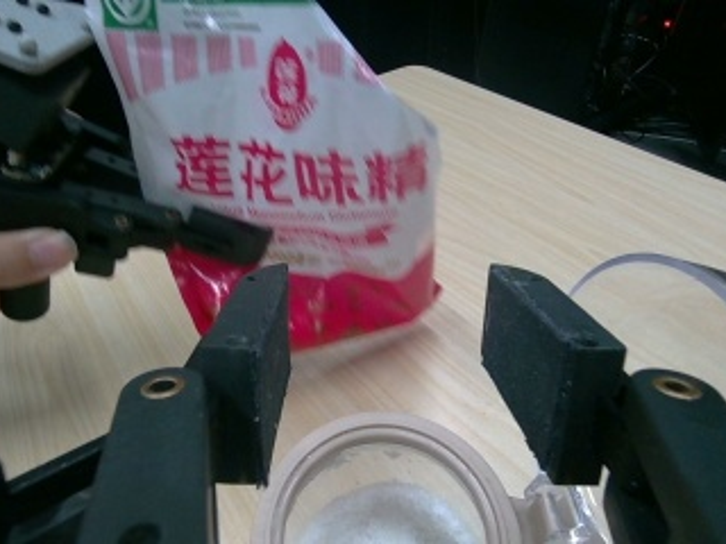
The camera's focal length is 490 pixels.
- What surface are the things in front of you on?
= A light wood-grain table
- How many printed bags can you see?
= There is one printed bag.
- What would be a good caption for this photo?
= A robot gripper reaches over a round clear container while another gripper holds a white and red packet.
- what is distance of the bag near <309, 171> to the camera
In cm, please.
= 22.4
